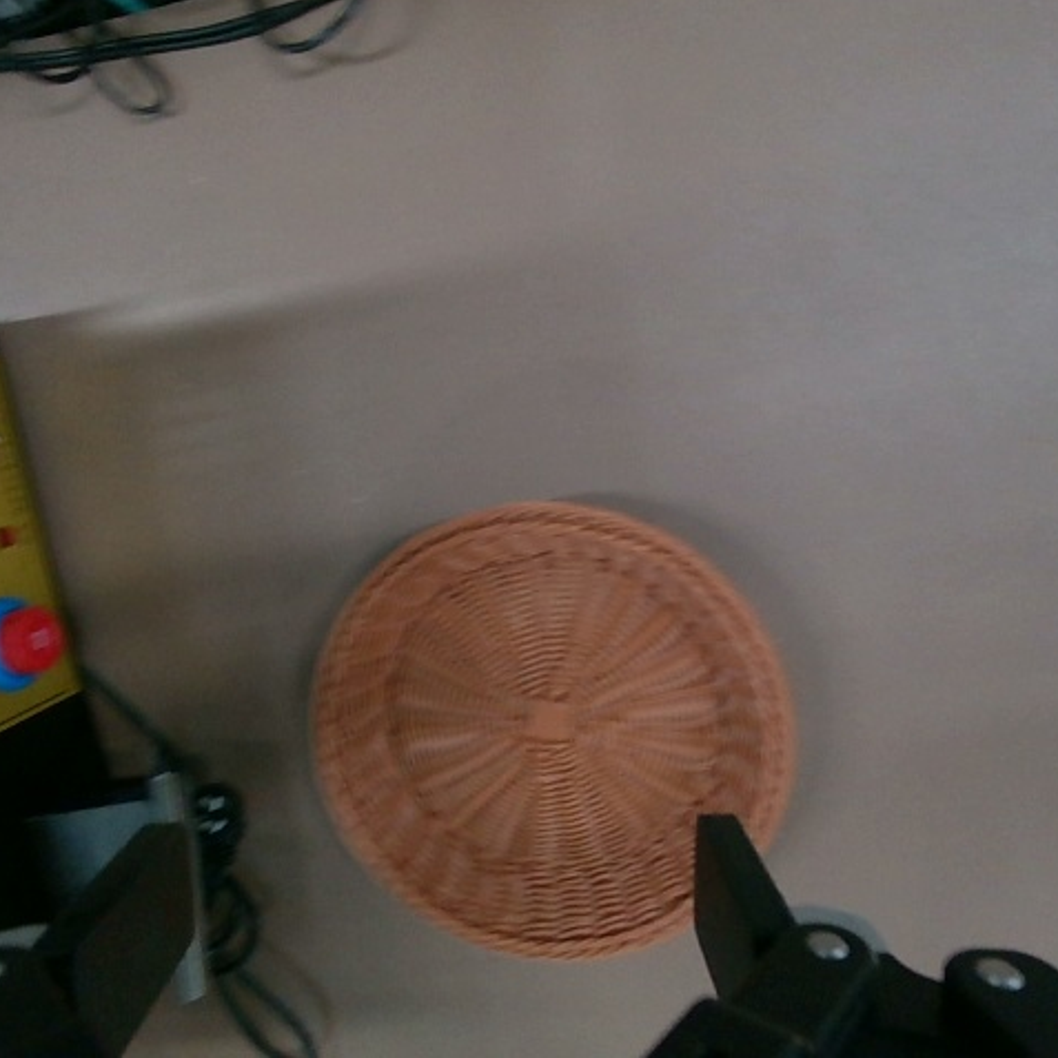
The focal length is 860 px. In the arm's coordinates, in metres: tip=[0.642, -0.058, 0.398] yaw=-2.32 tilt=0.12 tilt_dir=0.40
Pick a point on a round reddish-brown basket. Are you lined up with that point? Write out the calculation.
Round reddish-brown basket: at (548, 686)
Going straight down, the gripper lands at: (607, 554)
Gap right in the picture ~ -0.040 m
Gap up in the picture ~ -0.089 m
Picture right, in the arm's axes = (cos(yaw), sin(yaw)) = (cos(-2.32), sin(-2.32)) = (-0.681, -0.732)
Picture up, in the arm's axes = (-sin(yaw), cos(yaw)) = (0.732, -0.681)
Move = gap right * picture right + gap up * picture up = -0.040 * (-0.681, -0.732) + (-0.089) * (0.732, -0.681) = (-0.038, 0.090) m
Target = tip + move = (0.642, -0.058) + (-0.038, 0.090) = (0.604, 0.032) m
Length of the move = sqrt((-0.038)**2 + 0.090**2) = 0.098 m
Lined up (within 0.02 m)? 0.098 >= 0.02, so no
